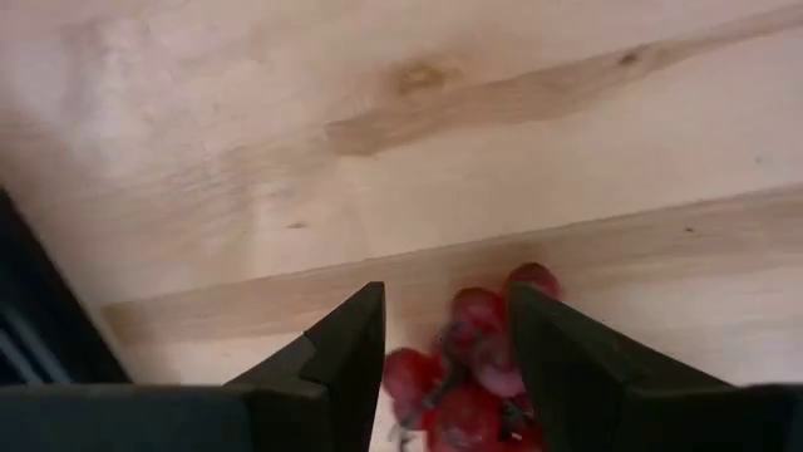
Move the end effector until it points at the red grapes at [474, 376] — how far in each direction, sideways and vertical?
About 0.011 m to the right and 0.027 m down.
